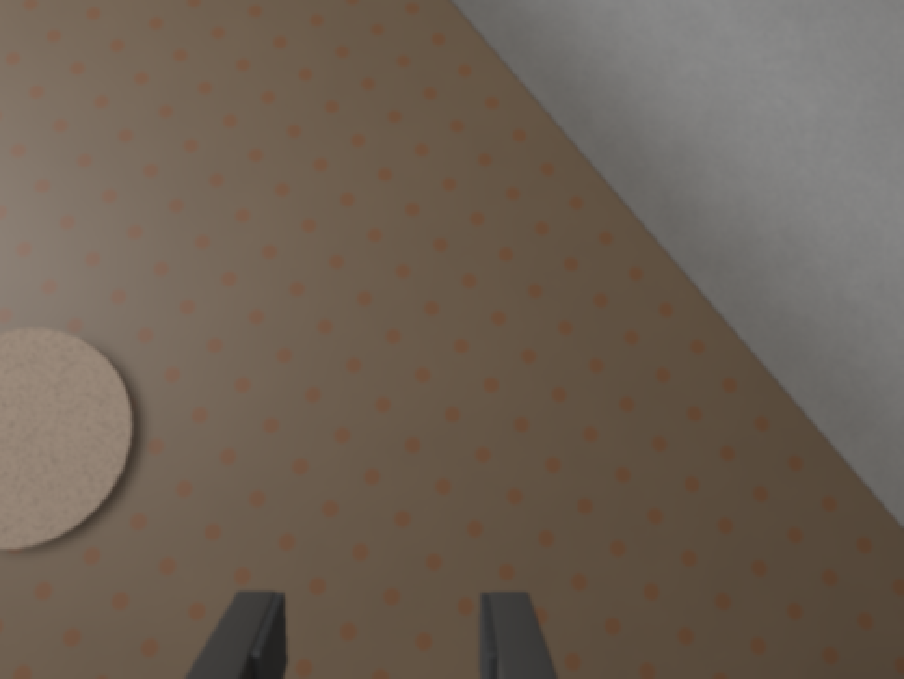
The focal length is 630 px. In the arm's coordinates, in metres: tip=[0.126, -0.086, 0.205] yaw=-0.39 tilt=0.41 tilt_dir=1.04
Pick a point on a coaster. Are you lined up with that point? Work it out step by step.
Coaster: at (34, 436)
Spot straight below the gripper: (389, 534)
Offset right in the picture ≈ -0.157 m
Offset up in the picture ≈ 0.041 m
Picture right, in the arm's axes = (cos(yaw), sin(yaw)) = (cos(-0.39), sin(-0.39)) = (0.925, -0.380)
Picture up, in the arm's axes = (-sin(yaw), cos(yaw)) = (0.380, 0.925)
Move = offset right * picture right + offset up * picture up = -0.157 * (0.925, -0.380) + 0.041 * (0.380, 0.925) = (-0.130, 0.098) m
Target = tip + move = (0.126, -0.086) + (-0.130, 0.098) = (-0.004, 0.012) m
Length of the move = sqrt((-0.130)^2 + 0.098^2) = 0.163 m
Lined up (within 0.02 m)? 0.163 >= 0.02, so no
